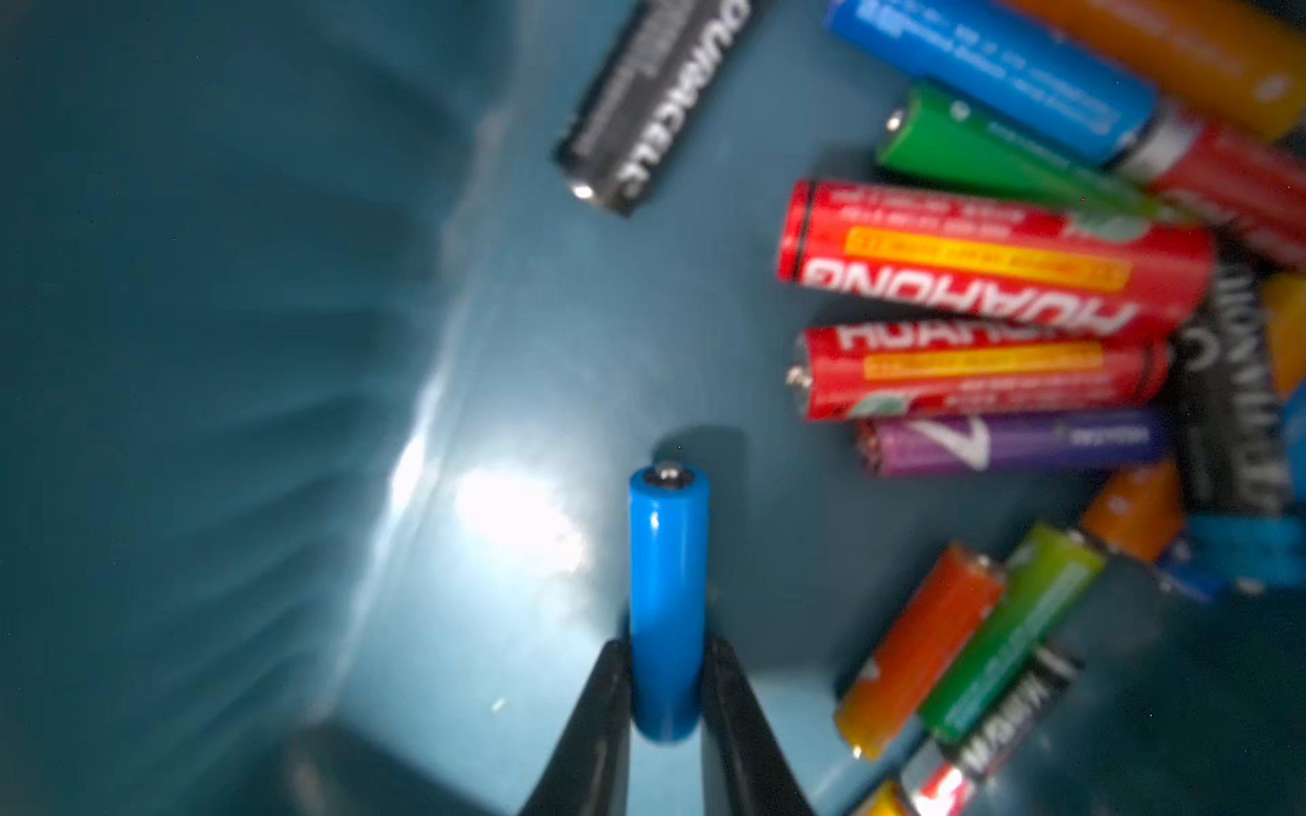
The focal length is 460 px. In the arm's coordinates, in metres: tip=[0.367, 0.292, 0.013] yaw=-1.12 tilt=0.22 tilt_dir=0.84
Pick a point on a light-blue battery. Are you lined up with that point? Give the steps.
Light-blue battery: at (668, 566)
Spot straight below the gripper: (655, 668)
Gap right in the picture: about 0.003 m
Gap up in the picture: about 0.030 m
Picture right, in the arm's axes = (cos(yaw), sin(yaw)) = (cos(-1.12), sin(-1.12)) = (0.436, -0.900)
Picture up, in the arm's axes = (-sin(yaw), cos(yaw)) = (0.900, 0.436)
Move = gap right * picture right + gap up * picture up = 0.003 * (0.436, -0.900) + 0.030 * (0.900, 0.436) = (0.028, 0.010) m
Goal = tip + move = (0.367, 0.292) + (0.028, 0.010) = (0.395, 0.302) m
Length of the move = sqrt(0.028^2 + 0.010^2) = 0.030 m
Lined up (within 0.02 m)? 0.030 >= 0.02, so no
